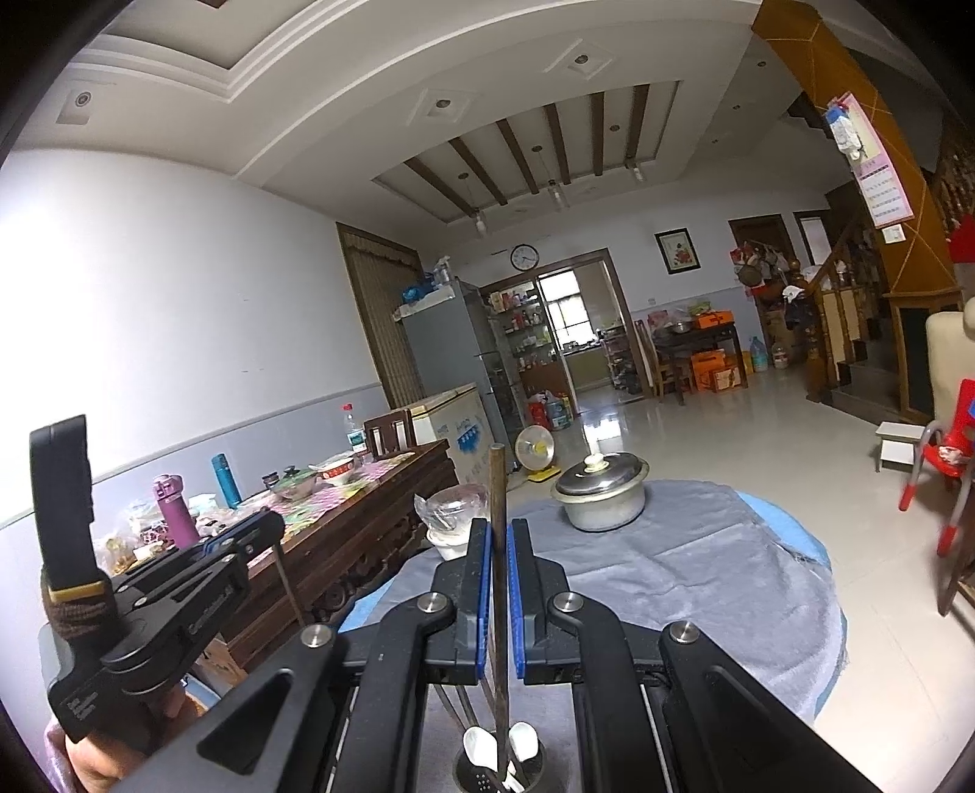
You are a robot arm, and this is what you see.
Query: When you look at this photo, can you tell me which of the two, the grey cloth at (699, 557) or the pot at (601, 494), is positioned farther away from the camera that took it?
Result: the pot
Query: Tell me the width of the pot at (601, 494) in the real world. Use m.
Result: 0.208 meters
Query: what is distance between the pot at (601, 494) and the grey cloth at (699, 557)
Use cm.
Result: 24.0 centimeters
